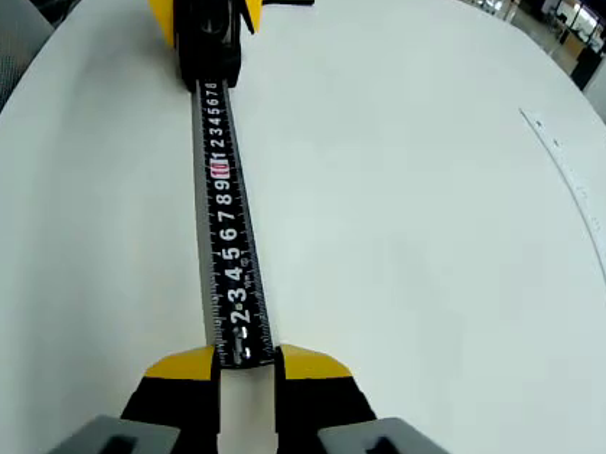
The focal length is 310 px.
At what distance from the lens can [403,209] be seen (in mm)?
182

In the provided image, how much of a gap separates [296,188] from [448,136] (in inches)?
5.82

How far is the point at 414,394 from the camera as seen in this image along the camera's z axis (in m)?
0.131

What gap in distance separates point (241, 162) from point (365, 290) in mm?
101

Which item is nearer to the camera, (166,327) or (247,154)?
(166,327)

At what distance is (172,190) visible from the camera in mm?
158

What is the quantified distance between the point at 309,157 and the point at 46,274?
170 mm

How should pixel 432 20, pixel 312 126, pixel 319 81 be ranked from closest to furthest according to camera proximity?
pixel 312 126 → pixel 319 81 → pixel 432 20

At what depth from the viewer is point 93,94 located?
183mm

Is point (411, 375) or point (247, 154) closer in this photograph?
point (411, 375)

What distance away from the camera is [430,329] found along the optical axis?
5.86 inches

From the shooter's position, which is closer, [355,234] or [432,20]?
[355,234]

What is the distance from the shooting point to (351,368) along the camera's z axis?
0.436 ft

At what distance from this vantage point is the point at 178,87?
0.654ft

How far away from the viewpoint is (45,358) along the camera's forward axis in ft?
0.327

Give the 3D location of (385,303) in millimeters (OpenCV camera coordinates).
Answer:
(44, 40, 151)

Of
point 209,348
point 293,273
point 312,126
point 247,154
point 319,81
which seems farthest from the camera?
point 319,81

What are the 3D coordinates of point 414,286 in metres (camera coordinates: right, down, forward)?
(0.062, 0.033, 0.159)

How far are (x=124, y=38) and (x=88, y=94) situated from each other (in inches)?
3.89

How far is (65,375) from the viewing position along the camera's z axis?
10.0 cm

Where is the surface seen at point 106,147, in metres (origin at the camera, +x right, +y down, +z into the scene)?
(-0.126, -0.051, 0.162)

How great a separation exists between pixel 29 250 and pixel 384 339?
0.655ft

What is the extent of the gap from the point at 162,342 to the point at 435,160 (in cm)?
21.0
